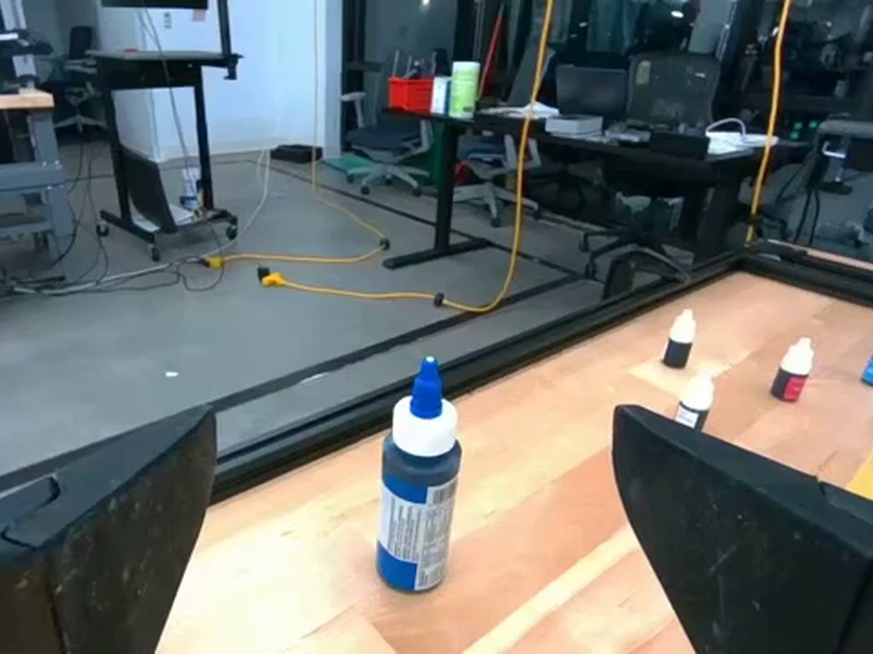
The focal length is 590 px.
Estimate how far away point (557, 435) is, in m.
0.397
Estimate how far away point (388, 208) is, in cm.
384.2
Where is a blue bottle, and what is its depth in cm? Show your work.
Pixel: (417, 482)
Opposite edges: (383, 472), (457, 477)
Apparent size = √((457 - 383)² + (477 - 472)²) = 74 px
Physical size ≈ 3.2 cm
Distance = focal length · physical size / apparent size = 590 · 3.2 / 74 = 25.5 cm
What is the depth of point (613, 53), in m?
3.062
